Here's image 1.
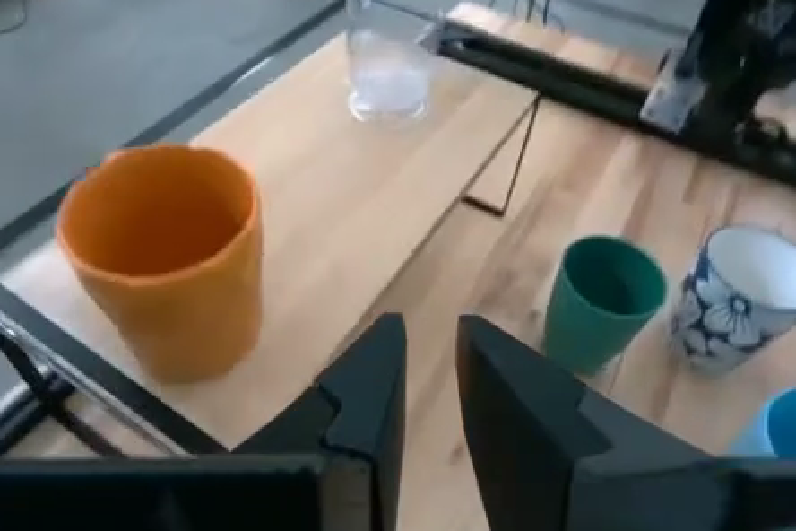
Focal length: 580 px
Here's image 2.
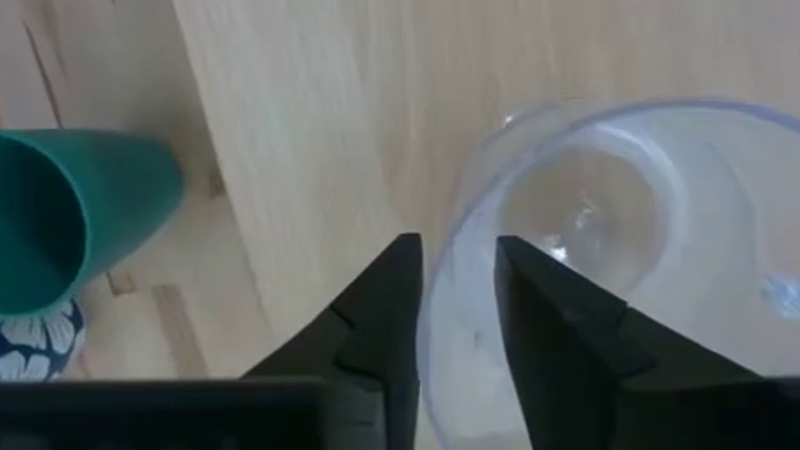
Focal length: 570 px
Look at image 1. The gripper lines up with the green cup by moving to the right.
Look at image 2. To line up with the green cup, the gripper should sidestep left.
